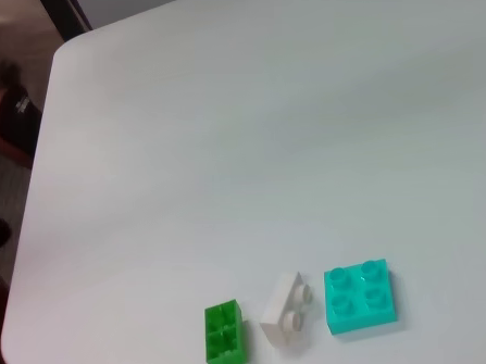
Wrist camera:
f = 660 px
### Give me the direct distance from the green block seen at (x=226, y=335) to the teal block seen at (x=361, y=296).
6.6 cm.

### What would you say the width of the teal block seen at (x=361, y=296) is?
3.3 cm.

### Quick one: depth of the white block seen at (x=286, y=310)?
31.1 cm.

